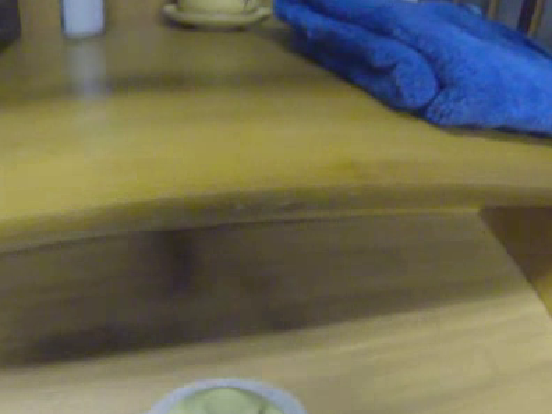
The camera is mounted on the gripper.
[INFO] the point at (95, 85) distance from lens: 207 millimeters
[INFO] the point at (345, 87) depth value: 237 millimeters
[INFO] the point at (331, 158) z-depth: 161 millimeters
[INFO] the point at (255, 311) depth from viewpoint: 251 millimeters
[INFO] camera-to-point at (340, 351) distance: 236 millimeters
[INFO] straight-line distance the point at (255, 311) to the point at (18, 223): 163 millimeters
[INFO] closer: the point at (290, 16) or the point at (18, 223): the point at (18, 223)
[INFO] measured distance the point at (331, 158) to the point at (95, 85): 125 millimeters
